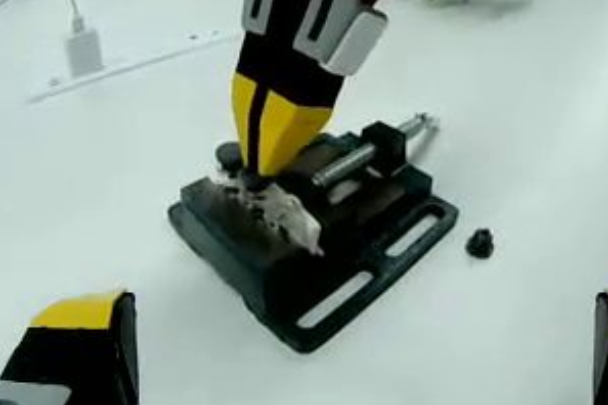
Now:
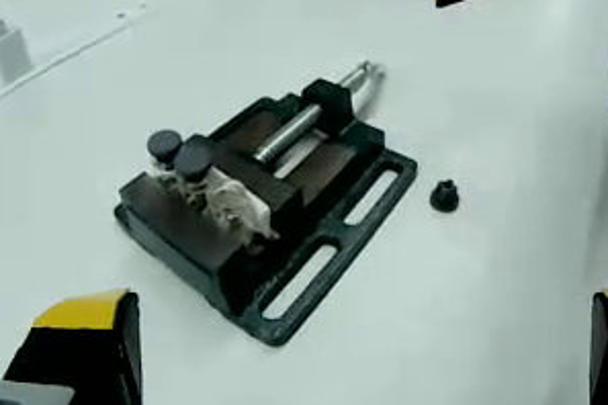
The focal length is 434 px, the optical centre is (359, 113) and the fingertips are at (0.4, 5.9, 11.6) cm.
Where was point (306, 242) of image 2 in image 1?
[347, 264]
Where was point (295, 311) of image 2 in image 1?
[327, 325]
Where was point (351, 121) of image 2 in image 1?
[402, 164]
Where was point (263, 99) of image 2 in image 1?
[323, 134]
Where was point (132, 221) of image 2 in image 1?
[186, 220]
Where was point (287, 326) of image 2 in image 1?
[317, 337]
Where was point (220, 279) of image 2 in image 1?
[263, 284]
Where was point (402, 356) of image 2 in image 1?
[424, 381]
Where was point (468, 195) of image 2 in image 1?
[502, 246]
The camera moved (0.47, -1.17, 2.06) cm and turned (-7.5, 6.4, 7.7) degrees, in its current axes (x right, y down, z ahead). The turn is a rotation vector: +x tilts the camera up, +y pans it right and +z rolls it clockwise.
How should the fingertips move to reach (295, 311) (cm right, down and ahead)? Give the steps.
Match in image 1: (327, 325)
Lens distortion: large, but it mostly cancels out here
With the camera's turn undone = (327, 325) rotated by (7.5, -6.4, -7.7) degrees = (305, 266)
Shift in y = 266 - 311 = -45 px
Pixels from centre = 266 - 113 = 153 px
Depth = (focal length * move down - pixels from centre * move ahead) / shift = (434 * (-1.17) - 153 * 2.06) / (-45) = (-507.78 - 315.18) / (-45) = -822.96 / (-45) = 18.3 cm
Right of the camera ~ -2.9 cm
Down from the camera ~ 9.1 cm
Offset = (right, down, depth) - fingertips = (-2.9, 9.1, 18.3) - (0.4, 5.9, 11.6) = (-3.3, 3.2, 6.7) cm
Between the fingers? no
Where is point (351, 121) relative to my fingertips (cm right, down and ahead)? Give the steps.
Match in image 1: (402, 164)
Lens distortion: small
With the camera's turn undone = (402, 164) rotated by (7.5, -6.4, -7.7) degrees = (356, 104)
Shift in y = 104 - 121 = -17 px
Pixels from centre = 104 - 113 = -9 px
Depth = (focal length * move down - pixels from centre * move ahead) / shift = (434 * (-1.17) - (-9) * 2.06) / (-17) = (-507.78 - (-18.54)) / (-17) = -489.24 / (-17) = 28.8 cm
Right of the camera = (x - centre x) * depth / focal length = (351 - 359) * 28.8 / 434 = -0.5 cm
Down from the camera = (y - centre y) * depth / focal length = (121 - 113) * 28.8 / 434 = 0.5 cm
Offset = (right, down, depth) - fingertips = (-0.5, 0.5, 28.8) - (0.4, 5.9, 11.6) = (-0.9, -5.4, 17.2) cm
Between the fingers? no
